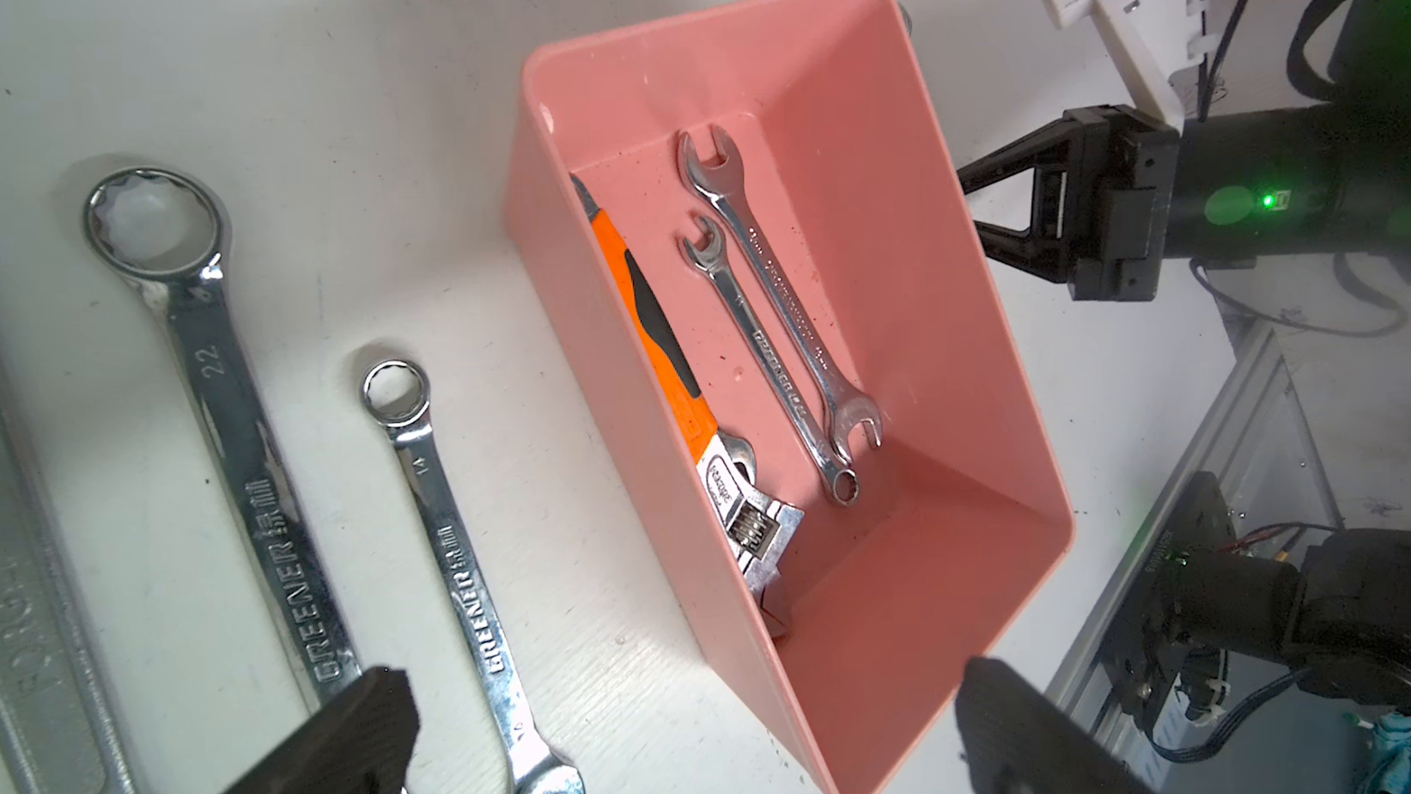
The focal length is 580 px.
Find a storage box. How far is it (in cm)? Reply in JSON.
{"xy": [915, 571], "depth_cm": 26.3}
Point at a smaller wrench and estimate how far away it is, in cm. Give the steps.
Location: (708, 256)
Edges: (702, 239), (848, 505)
Span in pixels = √((848 − 702)² + (505 − 239)²) = 303 px
Physical span ≈ 14.4 cm
Depth = focal length × physical span ÷ span in pixels = 580 × 14.4 ÷ 303 = 27.6 cm
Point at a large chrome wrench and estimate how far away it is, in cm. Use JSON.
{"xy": [181, 292], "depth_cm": 17.4}
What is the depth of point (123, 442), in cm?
16.7
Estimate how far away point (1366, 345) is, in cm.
54.5
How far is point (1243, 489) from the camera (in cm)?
51.4
